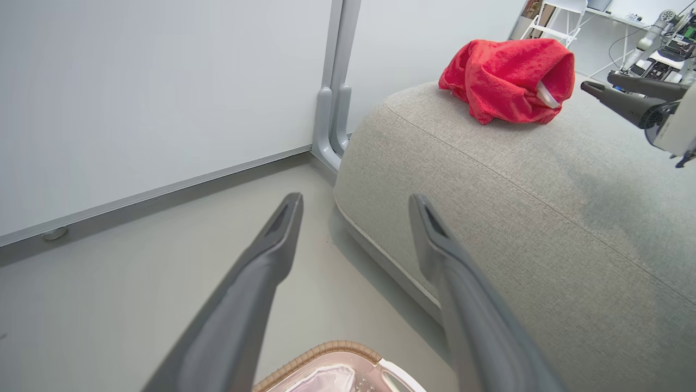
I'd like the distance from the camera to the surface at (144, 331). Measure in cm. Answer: approximately 41.3 centimeters
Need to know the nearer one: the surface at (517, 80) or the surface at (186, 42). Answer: the surface at (517, 80)
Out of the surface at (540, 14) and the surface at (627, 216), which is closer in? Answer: the surface at (627, 216)
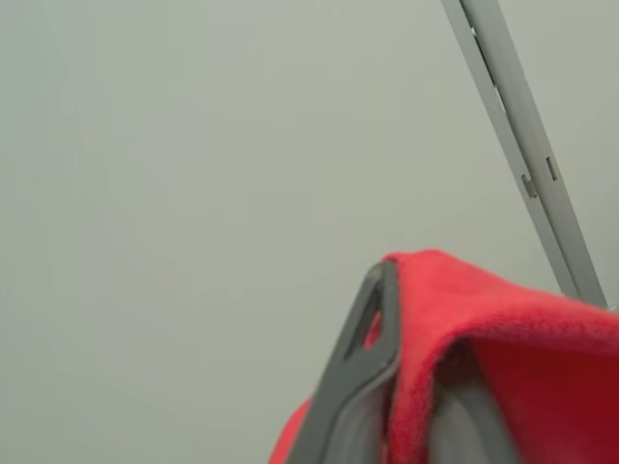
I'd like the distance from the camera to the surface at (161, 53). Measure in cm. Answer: approximately 53.4 centimeters
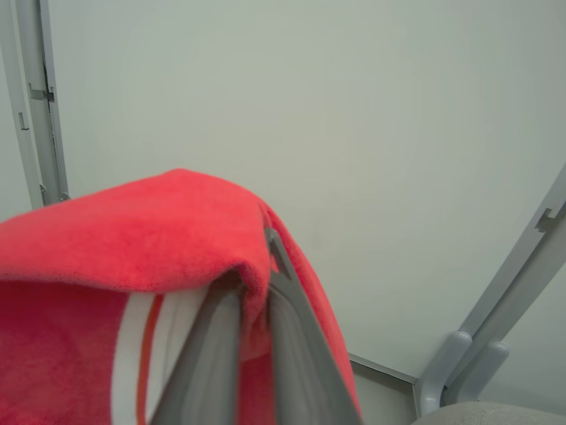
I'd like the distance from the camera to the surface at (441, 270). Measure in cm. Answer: approximately 56.3 centimeters
